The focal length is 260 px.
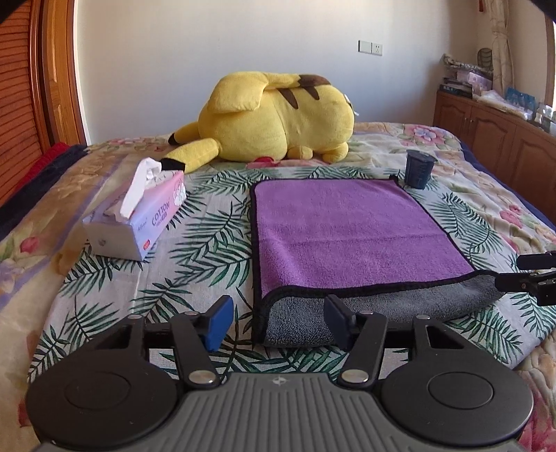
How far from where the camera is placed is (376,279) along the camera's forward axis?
26.5 centimetres

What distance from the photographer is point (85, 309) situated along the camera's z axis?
21.5cm

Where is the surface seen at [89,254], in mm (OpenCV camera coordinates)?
(-265, 18, 286)

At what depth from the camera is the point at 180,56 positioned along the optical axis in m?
1.178

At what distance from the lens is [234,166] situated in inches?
21.49

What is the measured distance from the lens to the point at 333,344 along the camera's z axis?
0.202 m

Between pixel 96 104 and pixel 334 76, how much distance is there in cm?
159.7

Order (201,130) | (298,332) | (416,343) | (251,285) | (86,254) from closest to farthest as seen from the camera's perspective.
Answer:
(416,343) < (298,332) < (251,285) < (86,254) < (201,130)

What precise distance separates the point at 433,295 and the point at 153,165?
0.394 meters

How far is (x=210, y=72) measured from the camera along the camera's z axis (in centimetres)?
127.5

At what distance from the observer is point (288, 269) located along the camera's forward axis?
0.877ft

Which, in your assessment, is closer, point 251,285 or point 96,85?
point 251,285

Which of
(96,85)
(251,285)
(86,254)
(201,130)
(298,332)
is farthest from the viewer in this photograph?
(96,85)

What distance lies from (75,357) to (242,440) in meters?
0.058

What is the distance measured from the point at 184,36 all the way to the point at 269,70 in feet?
1.913

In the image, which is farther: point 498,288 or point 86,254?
point 86,254

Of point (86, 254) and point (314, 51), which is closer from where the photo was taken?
point (86, 254)

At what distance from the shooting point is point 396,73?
1352mm

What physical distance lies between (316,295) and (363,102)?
1675mm

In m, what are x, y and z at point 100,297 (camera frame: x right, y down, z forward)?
(-0.200, 0.063, 0.232)

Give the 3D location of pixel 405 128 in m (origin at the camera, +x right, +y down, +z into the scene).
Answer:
(0.492, -0.445, 0.872)

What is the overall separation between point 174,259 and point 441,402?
0.294 m

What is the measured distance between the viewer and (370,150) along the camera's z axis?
27.35 inches
